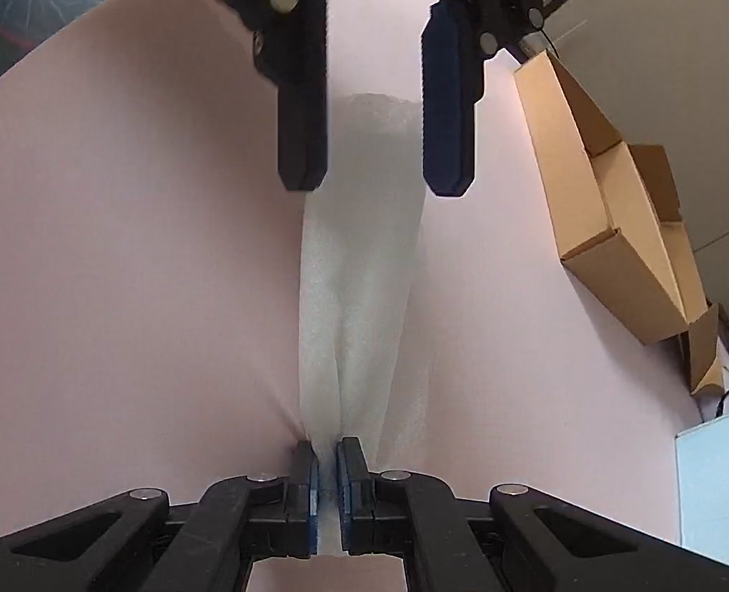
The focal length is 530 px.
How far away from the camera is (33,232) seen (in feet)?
0.46

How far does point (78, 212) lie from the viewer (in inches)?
6.10

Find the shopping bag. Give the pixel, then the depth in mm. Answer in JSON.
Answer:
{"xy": [362, 292], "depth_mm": 191}

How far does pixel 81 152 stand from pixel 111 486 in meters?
0.11

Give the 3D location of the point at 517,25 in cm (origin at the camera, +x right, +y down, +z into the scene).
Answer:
(5.7, -9.9, 17.2)

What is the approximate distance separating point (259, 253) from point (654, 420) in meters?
0.40

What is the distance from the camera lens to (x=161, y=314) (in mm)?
161

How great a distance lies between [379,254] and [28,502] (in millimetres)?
149

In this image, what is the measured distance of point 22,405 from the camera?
0.393 ft

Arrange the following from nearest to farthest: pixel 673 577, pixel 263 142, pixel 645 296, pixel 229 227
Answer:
pixel 673 577
pixel 229 227
pixel 263 142
pixel 645 296

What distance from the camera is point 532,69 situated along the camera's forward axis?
520 mm

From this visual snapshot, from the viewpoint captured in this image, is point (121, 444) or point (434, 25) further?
point (434, 25)

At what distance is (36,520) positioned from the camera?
10.9cm

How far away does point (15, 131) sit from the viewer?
15.0cm

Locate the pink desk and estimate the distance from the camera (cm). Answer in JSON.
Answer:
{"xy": [48, 313], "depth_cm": 13.5}

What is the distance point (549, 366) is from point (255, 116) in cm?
22.3

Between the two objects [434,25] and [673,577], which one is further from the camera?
[434,25]

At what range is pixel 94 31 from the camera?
193 millimetres

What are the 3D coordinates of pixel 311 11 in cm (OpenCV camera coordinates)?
(-1.3, -7.8, 13.1)
